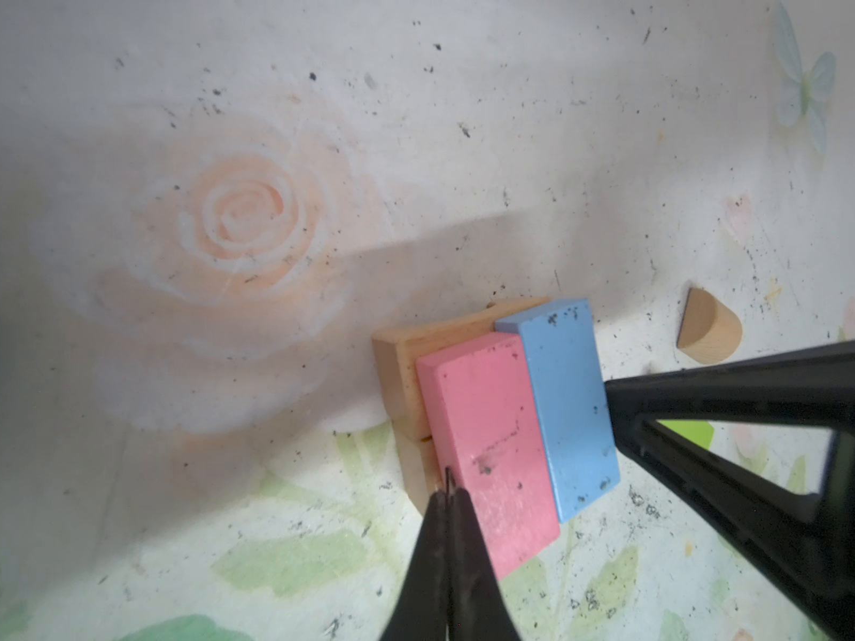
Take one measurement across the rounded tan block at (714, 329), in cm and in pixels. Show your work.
True size: about 3.3 cm
Edge pixels: (682, 321), (741, 336)
Apparent size = sqrt((741 - 682)^2 + (336 - 321)^2) = 61 px
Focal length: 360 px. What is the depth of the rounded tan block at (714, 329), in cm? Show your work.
Depth = focal length * true size / apparent size = 360 * 3.3 / 61 = 19.5 cm
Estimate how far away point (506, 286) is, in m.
0.155
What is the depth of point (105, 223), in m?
0.098
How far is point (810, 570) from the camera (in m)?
0.090
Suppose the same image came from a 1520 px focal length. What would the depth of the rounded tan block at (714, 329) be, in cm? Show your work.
Depth = focal length * true size / apparent size = 1520 * 3.3 / 61 = 82.2 cm
